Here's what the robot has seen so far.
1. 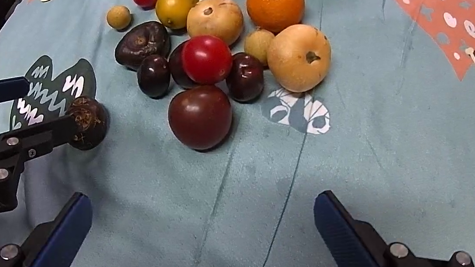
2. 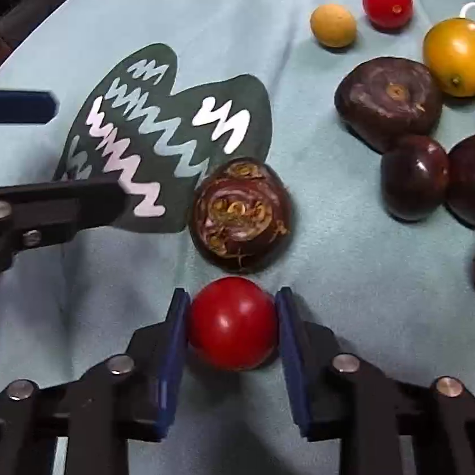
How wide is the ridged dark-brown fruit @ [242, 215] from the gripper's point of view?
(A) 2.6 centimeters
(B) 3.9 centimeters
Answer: (B) 3.9 centimeters
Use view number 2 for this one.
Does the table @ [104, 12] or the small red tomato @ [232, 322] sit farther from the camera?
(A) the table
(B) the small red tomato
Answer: (A) the table
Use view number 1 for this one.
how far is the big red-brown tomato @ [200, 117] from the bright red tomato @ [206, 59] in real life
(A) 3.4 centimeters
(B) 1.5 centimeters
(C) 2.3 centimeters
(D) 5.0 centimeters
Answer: (A) 3.4 centimeters
